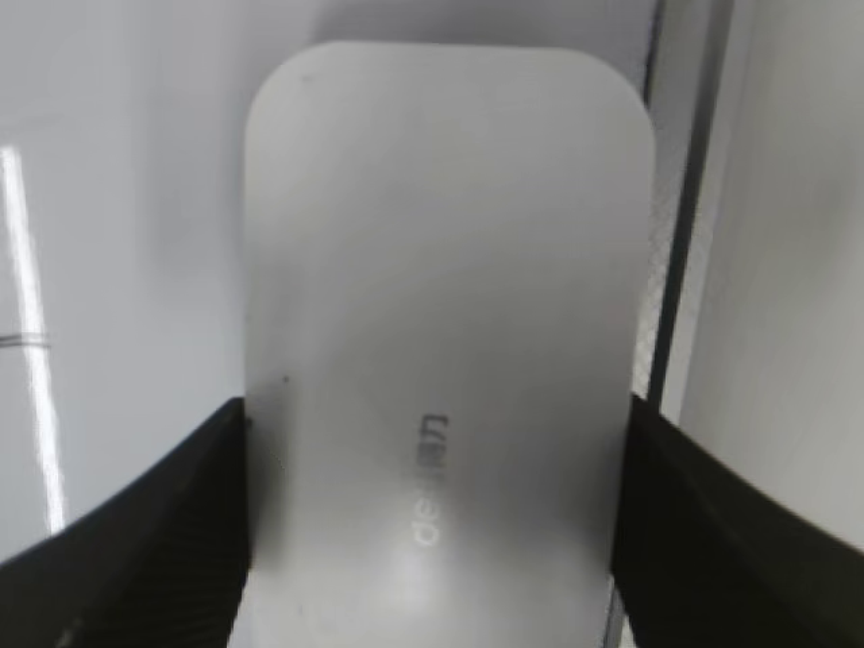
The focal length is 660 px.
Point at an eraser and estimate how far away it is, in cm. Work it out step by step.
Position in the image: (439, 299)
Endpoints: (247, 344), (633, 344)
Apparent span = 633 - 247 = 386 px
Physical span: about 5.8 cm
Depth = focal length * physical span / apparent span = 660 * 5.8 / 386 = 9.9 cm
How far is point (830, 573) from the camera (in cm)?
6.7
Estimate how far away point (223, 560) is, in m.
0.10
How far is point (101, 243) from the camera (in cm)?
14.5
